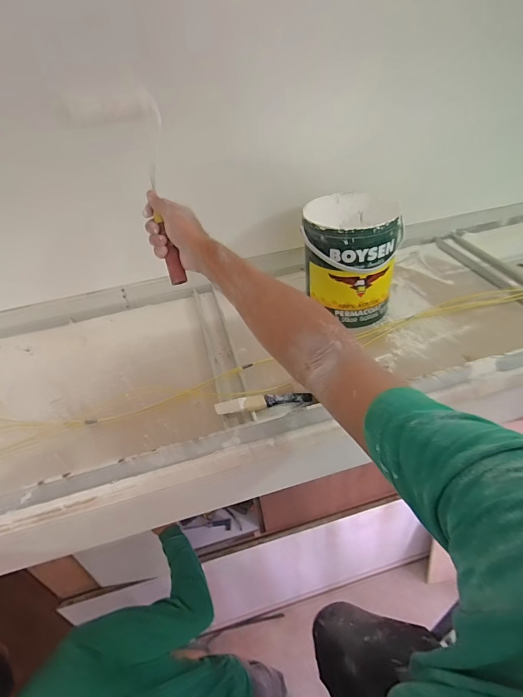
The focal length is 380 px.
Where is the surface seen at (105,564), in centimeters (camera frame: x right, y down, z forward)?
(-58.5, 81.3, 144.0)

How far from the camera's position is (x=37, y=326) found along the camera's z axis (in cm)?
82.5

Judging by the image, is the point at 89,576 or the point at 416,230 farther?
the point at 89,576

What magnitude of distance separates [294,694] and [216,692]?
0.992 m

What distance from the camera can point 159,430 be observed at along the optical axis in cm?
59.4

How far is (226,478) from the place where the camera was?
45.8 centimetres

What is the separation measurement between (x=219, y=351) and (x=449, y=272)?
0.537 metres

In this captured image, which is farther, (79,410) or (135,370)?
(135,370)

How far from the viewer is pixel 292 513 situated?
5.167 ft

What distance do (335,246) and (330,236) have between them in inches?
0.67

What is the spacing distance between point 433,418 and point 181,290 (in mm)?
665

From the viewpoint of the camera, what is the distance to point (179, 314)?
0.818 meters

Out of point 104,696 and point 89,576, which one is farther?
point 89,576

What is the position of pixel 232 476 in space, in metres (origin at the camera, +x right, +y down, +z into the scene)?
(-0.035, 0.153, 0.458)

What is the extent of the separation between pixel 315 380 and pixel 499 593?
233mm

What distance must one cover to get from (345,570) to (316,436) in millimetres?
1667

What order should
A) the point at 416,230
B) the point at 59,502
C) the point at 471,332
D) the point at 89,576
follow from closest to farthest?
the point at 59,502
the point at 471,332
the point at 416,230
the point at 89,576

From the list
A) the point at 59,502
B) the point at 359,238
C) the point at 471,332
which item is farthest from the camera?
the point at 471,332

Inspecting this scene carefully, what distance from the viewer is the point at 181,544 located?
3.552 ft

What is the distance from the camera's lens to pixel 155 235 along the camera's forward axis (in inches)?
22.77

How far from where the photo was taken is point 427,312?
0.730 meters

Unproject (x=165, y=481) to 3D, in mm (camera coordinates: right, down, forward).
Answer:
(-114, 158, 455)

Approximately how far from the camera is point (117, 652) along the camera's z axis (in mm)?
846
